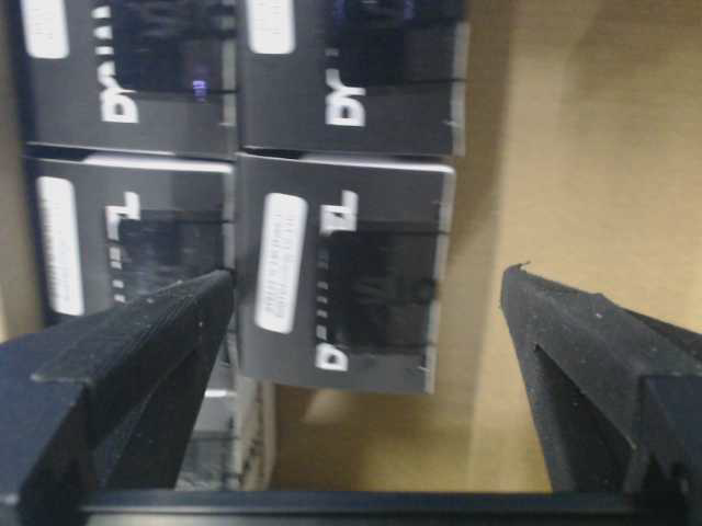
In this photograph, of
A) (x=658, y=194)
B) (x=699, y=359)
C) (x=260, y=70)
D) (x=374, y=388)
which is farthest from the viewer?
(x=658, y=194)

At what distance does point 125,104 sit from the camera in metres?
0.15

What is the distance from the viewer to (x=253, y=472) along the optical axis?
215 mm

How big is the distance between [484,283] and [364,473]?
0.273 ft

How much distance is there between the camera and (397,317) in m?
0.17

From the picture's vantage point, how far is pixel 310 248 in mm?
162

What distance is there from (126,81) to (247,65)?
0.086 feet

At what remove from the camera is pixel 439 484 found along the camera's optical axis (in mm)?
252

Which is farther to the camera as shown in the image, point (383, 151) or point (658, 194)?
point (658, 194)

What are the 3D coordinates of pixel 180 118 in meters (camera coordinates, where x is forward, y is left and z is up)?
(0.154, 0.036, 0.033)

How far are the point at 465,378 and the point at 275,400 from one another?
0.06 metres

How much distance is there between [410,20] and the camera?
14.4cm

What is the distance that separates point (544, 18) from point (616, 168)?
4.7cm

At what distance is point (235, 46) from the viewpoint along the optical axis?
14.9 centimetres

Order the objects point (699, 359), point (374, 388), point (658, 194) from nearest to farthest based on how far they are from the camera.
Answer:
point (699, 359)
point (374, 388)
point (658, 194)

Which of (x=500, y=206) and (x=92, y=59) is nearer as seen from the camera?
(x=92, y=59)

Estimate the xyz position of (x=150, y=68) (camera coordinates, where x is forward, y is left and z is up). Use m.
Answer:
(0.150, 0.041, 0.043)

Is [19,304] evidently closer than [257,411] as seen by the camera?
Yes

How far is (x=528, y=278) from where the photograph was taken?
139 mm

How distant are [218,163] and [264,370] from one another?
0.05m

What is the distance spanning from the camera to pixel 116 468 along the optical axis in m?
0.12

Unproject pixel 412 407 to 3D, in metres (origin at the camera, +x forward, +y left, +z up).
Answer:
(0.240, -0.022, -0.045)

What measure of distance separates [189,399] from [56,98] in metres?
0.07
